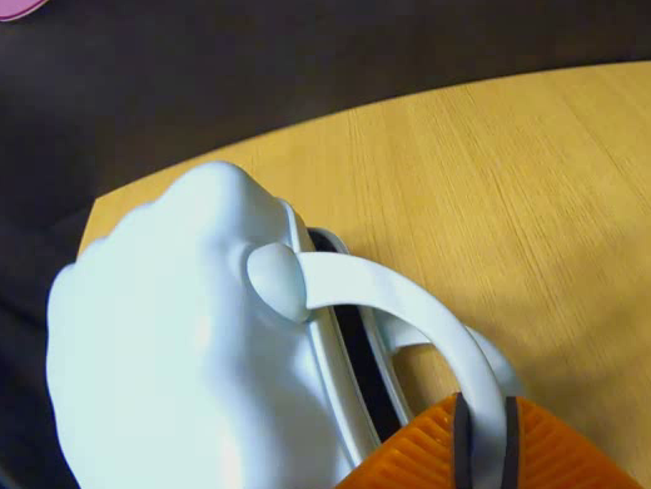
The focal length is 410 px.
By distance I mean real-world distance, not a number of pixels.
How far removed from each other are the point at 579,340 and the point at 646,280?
0.281ft

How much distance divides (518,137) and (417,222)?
159 mm

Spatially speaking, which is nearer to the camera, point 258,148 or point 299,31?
point 299,31

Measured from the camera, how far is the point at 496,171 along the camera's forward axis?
35.4 cm

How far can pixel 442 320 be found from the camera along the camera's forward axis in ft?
0.448

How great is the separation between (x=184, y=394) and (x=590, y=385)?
0.249 metres

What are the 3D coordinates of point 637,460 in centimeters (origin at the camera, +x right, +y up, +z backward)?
(18.4, -17.3, -16.9)

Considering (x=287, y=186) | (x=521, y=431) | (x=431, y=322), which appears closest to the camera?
(x=521, y=431)

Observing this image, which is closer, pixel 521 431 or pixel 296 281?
pixel 521 431

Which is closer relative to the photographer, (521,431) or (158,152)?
(521,431)

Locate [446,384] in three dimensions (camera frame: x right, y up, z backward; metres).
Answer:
(0.076, -0.110, -0.252)

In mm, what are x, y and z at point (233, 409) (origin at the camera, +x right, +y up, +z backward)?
(-41, -69, -142)

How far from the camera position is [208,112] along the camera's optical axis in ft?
1.487

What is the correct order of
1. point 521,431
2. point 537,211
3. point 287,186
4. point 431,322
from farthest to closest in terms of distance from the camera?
1. point 287,186
2. point 537,211
3. point 431,322
4. point 521,431

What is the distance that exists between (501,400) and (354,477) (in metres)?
0.062

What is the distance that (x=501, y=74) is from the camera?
1.368ft

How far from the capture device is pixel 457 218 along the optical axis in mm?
336

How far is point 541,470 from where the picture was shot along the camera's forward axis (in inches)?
3.06

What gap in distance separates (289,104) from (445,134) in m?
0.190

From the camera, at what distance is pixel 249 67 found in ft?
1.322

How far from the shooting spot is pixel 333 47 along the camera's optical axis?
386 mm

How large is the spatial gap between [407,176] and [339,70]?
0.163 meters

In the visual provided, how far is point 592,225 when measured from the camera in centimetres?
28.6
